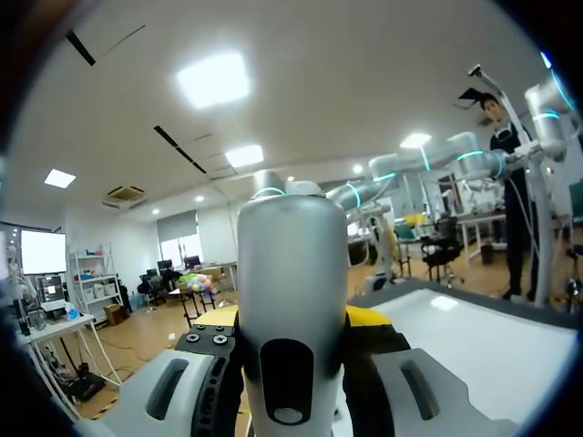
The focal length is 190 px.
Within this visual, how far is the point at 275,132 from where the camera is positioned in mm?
2652

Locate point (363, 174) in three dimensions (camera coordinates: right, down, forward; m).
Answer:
(1.922, -1.441, 5.106)

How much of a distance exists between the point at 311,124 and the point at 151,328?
13.975 ft

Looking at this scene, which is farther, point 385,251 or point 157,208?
point 157,208

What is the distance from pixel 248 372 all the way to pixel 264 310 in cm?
3.9

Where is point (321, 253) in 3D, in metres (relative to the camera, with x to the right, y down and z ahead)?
(0.010, 0.011, 0.075)

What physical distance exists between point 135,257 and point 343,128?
5746 mm

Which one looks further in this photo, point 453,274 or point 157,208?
point 157,208

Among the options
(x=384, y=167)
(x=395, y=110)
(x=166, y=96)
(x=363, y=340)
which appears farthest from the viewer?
(x=395, y=110)

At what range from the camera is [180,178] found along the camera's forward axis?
3208mm

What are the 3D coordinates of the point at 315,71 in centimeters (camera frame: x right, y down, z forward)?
(20.2, -159.2, 152.2)

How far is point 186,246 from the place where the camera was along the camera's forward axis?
4.56 m

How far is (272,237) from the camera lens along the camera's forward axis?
7.4 cm

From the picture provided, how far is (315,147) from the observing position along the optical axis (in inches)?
134.60

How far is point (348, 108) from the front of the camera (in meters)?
2.30

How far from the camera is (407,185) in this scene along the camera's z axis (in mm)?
4419

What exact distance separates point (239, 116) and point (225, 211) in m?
3.13

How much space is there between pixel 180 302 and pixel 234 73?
15.981 ft

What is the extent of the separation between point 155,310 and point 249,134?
4247 millimetres

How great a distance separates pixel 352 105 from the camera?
2.22 metres

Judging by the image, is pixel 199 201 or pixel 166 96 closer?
pixel 166 96

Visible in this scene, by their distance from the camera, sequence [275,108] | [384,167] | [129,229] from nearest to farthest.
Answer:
[384,167]
[275,108]
[129,229]

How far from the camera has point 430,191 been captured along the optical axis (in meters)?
4.40
